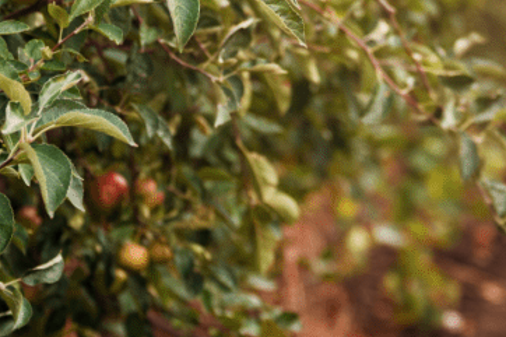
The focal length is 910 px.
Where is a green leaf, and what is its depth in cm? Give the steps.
Position in the image: (92, 122)
Edges: (46, 123), (129, 129)
Size in pixels = √((129 − 46)² + (129 − 123)²) = 83 px
True size ≈ 8.5 cm
Distance from the camera = focal length × true size / size in pixels = 910 × 8.5 / 83 = 93.2 cm
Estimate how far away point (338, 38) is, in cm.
143.6
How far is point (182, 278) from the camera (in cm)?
150.3
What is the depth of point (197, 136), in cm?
154.6
